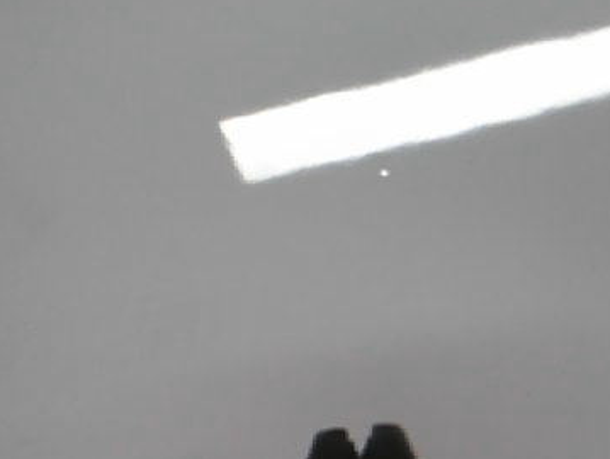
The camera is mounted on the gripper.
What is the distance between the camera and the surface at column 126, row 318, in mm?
Around 241mm
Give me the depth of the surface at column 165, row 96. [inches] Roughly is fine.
Around 10in
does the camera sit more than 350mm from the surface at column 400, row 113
Nope
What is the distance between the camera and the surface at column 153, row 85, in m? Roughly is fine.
Around 0.26m
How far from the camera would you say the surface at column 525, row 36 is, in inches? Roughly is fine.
Around 10in
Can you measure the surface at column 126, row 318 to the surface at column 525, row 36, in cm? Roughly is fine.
Around 14cm
